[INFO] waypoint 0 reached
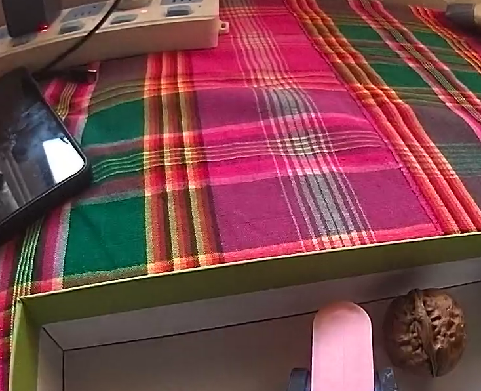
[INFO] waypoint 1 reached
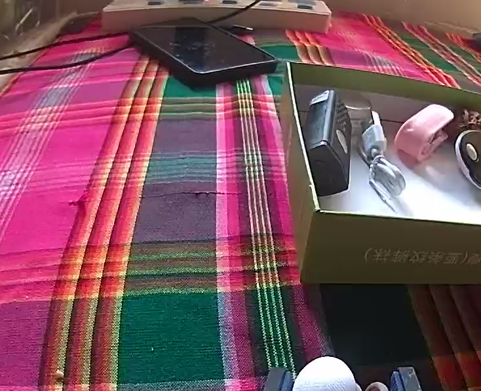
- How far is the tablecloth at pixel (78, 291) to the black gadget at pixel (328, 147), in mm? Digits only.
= 120
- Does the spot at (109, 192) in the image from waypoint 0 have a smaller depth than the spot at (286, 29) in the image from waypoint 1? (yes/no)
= yes
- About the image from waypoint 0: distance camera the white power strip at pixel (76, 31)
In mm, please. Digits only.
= 267
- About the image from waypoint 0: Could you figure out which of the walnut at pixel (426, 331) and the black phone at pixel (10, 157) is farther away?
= black phone
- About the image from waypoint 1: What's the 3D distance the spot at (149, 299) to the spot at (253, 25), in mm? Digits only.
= 355
